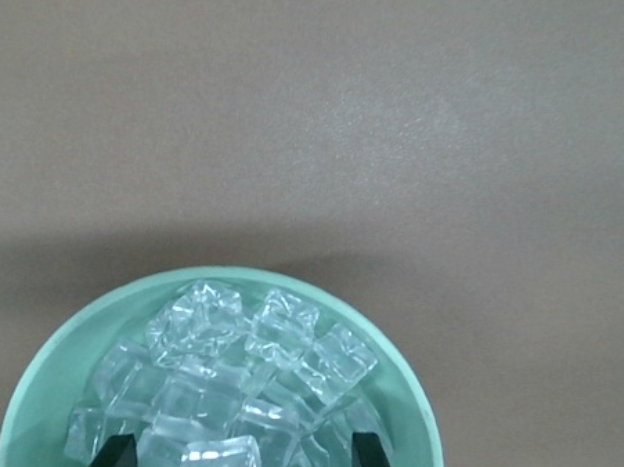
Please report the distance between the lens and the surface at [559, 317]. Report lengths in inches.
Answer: 8 in
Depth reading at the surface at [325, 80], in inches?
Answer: 8 in
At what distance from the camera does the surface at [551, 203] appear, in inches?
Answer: 8 in
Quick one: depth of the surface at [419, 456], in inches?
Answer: 6 in
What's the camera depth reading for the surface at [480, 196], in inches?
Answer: 8 in
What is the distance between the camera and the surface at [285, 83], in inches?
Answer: 8 in
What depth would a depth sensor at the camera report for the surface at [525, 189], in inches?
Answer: 8 in
